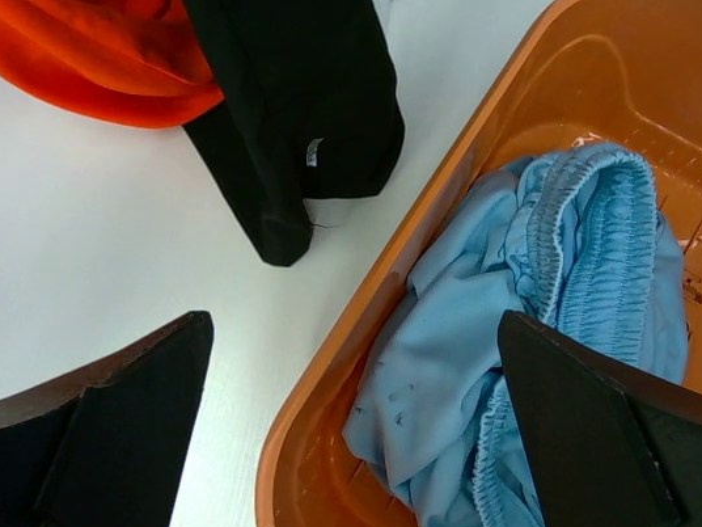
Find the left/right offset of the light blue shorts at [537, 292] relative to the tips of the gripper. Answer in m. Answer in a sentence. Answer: The left/right displacement of the light blue shorts at [537, 292] relative to the tool tip is 0.112 m to the right.
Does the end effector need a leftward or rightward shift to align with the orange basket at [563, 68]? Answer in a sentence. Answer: Relative to my fingers, the orange basket at [563, 68] is on my right.
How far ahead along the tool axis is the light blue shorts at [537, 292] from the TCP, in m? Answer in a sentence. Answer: For the fingertips to be even with the light blue shorts at [537, 292], the arm must advance 0.105 m.
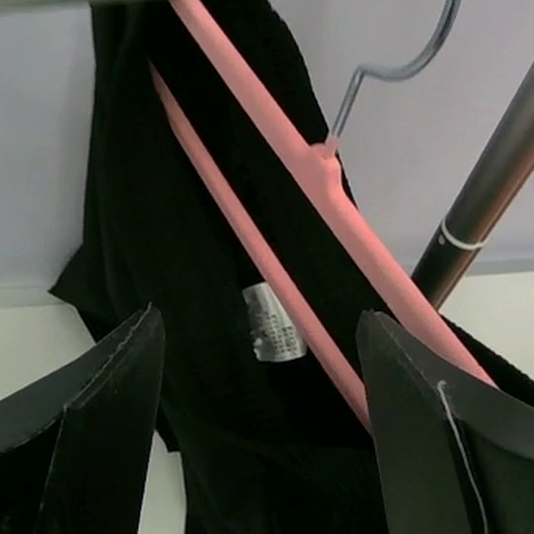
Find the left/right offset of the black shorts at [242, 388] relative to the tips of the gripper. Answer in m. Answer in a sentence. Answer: The left/right displacement of the black shorts at [242, 388] relative to the tool tip is 0.011 m to the left.
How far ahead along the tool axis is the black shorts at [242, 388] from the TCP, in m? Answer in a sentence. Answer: For the fingertips to be even with the black shorts at [242, 388], the arm must advance 0.036 m.
